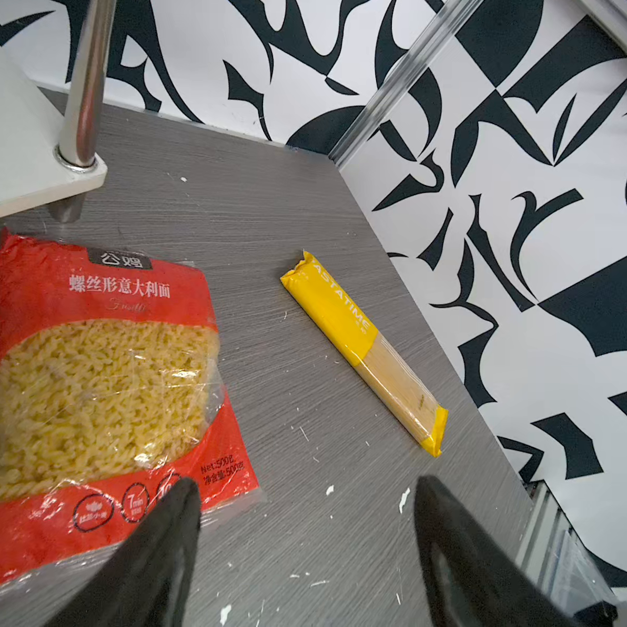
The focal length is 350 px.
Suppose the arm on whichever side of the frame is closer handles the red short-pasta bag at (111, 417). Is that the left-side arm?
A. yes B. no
A
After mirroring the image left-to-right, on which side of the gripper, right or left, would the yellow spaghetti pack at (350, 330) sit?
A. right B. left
B
